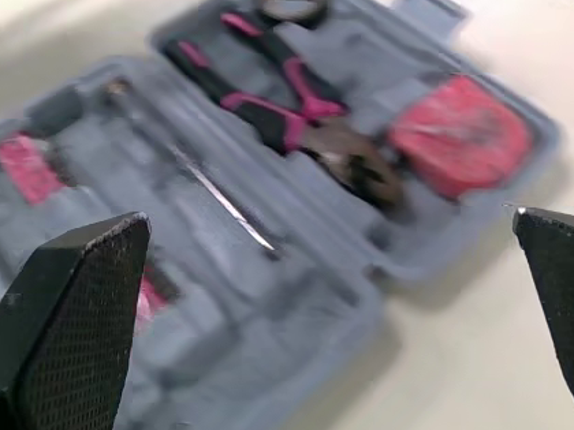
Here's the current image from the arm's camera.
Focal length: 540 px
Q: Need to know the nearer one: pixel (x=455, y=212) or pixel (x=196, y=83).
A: pixel (x=455, y=212)
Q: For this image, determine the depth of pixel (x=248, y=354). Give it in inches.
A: around 8 inches
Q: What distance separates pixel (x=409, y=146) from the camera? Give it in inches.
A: around 10 inches
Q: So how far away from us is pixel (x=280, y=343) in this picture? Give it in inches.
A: around 8 inches
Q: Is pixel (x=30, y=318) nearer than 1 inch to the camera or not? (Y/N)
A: N
